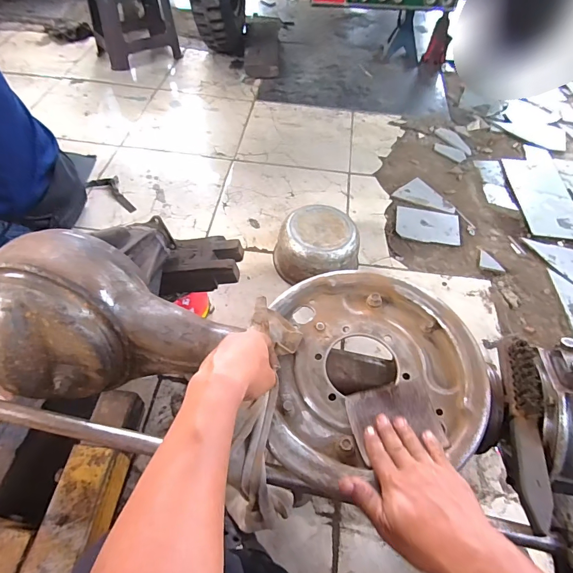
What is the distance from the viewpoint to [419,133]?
1437mm

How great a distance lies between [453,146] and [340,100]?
479 mm

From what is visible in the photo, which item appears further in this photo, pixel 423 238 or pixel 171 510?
pixel 423 238

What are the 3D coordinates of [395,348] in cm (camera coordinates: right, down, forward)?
(14.6, 8.3, 51.0)

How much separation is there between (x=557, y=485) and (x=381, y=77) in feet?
5.39

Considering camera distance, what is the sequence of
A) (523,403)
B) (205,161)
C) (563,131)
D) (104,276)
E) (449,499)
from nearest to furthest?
(449,499) < (523,403) < (104,276) < (205,161) < (563,131)

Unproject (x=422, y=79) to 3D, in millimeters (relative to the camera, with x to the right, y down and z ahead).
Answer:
(587, -892, 1654)

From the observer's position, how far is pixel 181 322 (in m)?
0.54

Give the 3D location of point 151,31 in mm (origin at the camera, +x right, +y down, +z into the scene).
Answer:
(-605, -1143, 1718)

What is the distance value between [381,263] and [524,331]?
1.292ft

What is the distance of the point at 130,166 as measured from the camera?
4.106 ft

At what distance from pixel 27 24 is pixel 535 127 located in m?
2.27

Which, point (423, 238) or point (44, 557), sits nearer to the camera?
point (44, 557)

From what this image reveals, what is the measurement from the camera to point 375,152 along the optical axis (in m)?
1.36

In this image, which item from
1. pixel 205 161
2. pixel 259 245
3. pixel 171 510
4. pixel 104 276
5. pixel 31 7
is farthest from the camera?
pixel 31 7

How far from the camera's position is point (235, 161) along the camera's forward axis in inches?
51.45

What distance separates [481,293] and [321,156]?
685 millimetres

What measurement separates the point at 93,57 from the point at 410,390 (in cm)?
185.1

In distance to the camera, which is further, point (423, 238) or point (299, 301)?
point (423, 238)

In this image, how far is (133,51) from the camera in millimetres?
1648

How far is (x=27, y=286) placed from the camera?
475mm

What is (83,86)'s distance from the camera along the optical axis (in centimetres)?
148.6

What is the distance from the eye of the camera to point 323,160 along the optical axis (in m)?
1.31
